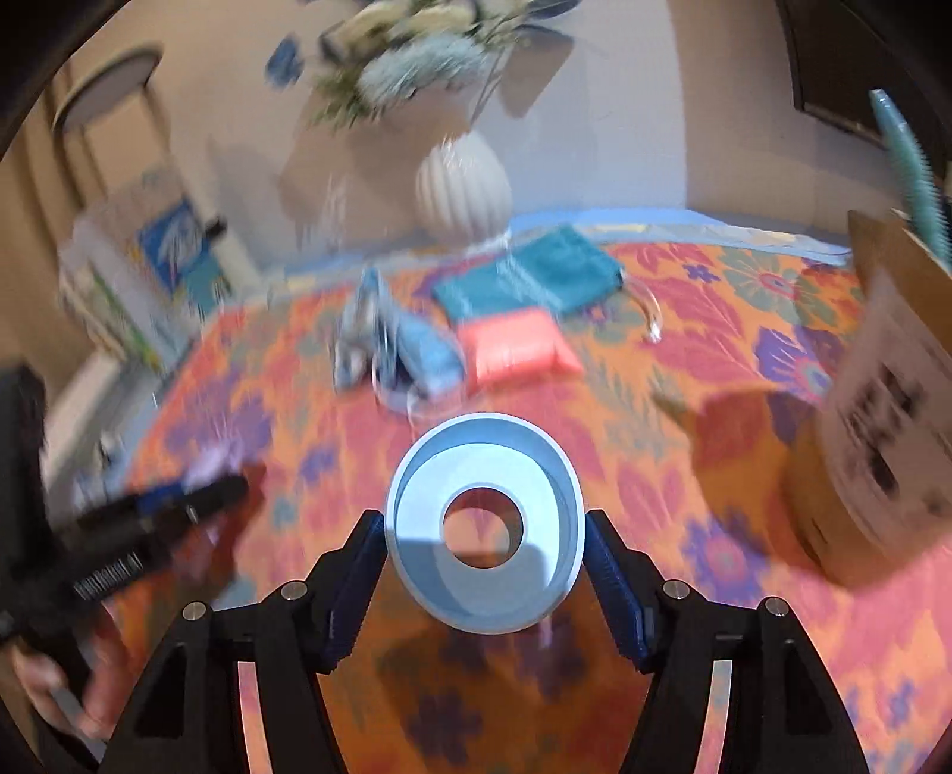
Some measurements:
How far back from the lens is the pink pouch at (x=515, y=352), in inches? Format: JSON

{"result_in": 7.3}

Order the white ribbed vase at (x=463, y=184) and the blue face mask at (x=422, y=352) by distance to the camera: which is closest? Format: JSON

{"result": "blue face mask"}

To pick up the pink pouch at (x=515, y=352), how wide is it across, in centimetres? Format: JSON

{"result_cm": 5.4}

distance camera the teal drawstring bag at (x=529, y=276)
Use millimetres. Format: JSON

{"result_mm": 259}

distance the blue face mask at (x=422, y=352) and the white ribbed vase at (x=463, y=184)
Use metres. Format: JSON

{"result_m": 0.182}

